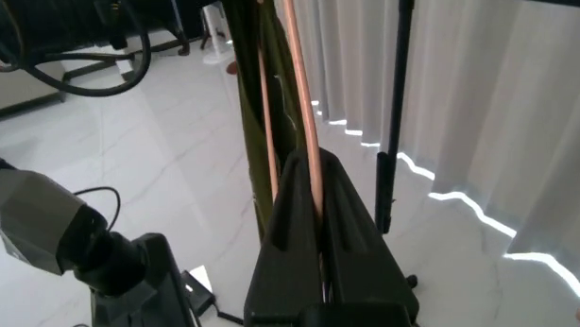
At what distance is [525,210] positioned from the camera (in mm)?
1157

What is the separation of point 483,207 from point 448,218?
149 millimetres

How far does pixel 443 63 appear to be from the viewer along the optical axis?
1.227 metres

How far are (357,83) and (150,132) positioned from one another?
159.8cm

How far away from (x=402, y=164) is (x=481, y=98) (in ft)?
1.917

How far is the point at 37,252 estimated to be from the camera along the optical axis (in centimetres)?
38.6

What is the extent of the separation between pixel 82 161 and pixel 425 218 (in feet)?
7.692

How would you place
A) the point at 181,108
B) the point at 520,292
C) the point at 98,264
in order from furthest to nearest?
the point at 181,108
the point at 520,292
the point at 98,264

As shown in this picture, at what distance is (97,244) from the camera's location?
44.1 centimetres

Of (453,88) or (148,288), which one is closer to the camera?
(148,288)

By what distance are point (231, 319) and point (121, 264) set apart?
85.2 centimetres

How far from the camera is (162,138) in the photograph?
2246 mm

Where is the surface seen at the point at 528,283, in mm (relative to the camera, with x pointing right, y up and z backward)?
(876, -443, -1117)

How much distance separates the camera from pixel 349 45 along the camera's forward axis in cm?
166.7

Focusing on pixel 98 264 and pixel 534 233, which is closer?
pixel 98 264

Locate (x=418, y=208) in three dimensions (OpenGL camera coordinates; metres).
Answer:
(0.615, -0.212, -1.456)

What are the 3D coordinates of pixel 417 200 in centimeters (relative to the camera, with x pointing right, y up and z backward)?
(62.4, -18.0, -149.0)

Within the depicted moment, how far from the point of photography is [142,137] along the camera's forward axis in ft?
7.587

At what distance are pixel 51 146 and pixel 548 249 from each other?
10.829ft

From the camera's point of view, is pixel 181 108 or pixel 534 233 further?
pixel 181 108

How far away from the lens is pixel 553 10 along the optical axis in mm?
852

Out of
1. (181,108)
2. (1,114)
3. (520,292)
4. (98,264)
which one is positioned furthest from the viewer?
(1,114)

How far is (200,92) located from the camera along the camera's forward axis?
2.711 m
